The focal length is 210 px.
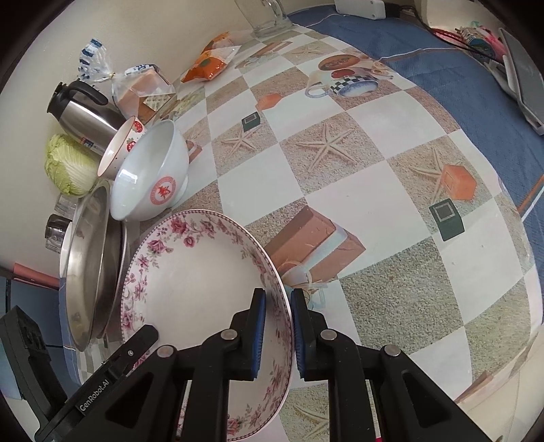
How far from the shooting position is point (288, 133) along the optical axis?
166 mm

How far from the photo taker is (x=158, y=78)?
0.27m

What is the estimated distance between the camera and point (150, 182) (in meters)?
0.21

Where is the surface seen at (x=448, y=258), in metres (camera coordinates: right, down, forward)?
(0.105, 0.011, 0.094)

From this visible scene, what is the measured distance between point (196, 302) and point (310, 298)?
90mm

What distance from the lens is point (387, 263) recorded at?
0.364 ft

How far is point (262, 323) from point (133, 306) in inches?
6.14

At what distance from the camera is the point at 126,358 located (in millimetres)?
113

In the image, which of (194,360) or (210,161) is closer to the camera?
(194,360)

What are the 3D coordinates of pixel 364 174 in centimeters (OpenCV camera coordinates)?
(6.1, -4.5, 12.9)

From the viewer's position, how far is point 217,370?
0.06m

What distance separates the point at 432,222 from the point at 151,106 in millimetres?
497

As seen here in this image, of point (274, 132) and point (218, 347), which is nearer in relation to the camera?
point (218, 347)

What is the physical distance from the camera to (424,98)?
0.389 ft

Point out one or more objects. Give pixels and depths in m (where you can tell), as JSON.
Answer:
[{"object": "cabbage", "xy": [69, 166]}, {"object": "steel jug", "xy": [82, 112]}, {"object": "checked tablecloth", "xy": [390, 210], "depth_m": 0.117}]

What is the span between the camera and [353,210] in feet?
0.42

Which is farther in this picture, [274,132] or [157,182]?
[274,132]

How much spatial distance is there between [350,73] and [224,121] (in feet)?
0.50
